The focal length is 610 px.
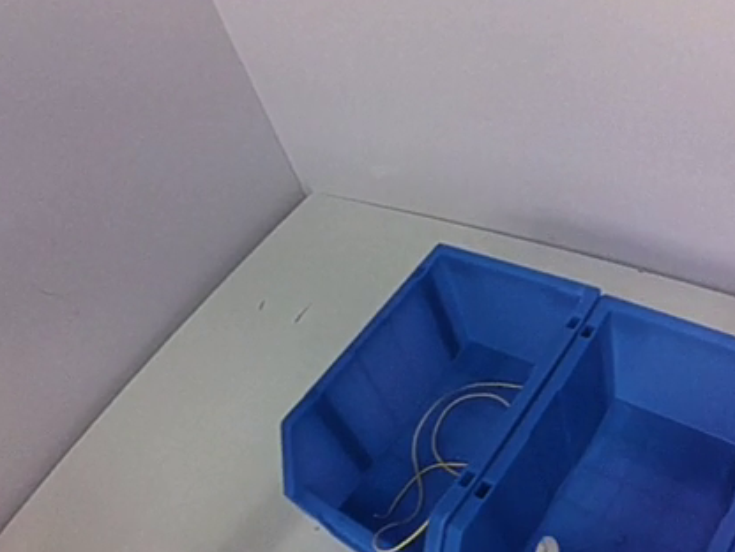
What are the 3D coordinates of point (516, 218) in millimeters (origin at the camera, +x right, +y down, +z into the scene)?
(159, -62, 635)

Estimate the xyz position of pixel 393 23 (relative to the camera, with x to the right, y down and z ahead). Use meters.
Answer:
(0.023, -0.241, 0.547)

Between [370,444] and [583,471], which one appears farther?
[370,444]

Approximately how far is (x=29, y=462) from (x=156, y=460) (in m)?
0.185

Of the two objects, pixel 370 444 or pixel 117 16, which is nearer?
pixel 370 444

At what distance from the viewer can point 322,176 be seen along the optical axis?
80.9 centimetres

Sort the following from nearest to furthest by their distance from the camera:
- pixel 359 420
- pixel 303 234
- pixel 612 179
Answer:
pixel 359 420 < pixel 612 179 < pixel 303 234

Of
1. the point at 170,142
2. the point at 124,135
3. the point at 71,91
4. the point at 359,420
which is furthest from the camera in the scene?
the point at 170,142

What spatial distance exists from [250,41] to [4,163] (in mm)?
322

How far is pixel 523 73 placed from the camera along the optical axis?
0.499 metres

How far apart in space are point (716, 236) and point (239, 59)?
0.584m

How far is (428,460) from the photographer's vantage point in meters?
0.489

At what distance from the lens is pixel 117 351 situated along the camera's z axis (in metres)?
0.693

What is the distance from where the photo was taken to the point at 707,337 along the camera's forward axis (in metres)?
0.357

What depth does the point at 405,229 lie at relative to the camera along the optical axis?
0.725 m

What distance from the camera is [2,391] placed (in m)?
0.584

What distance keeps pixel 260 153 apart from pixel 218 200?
8.9 cm

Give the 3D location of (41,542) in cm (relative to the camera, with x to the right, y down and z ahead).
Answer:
(-36.2, 28.4, 55.6)

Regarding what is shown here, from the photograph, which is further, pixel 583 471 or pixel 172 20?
pixel 172 20

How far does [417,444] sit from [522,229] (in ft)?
0.882

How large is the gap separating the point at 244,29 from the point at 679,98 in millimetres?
496

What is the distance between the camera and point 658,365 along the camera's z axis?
0.407 m

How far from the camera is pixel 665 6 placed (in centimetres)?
37.2
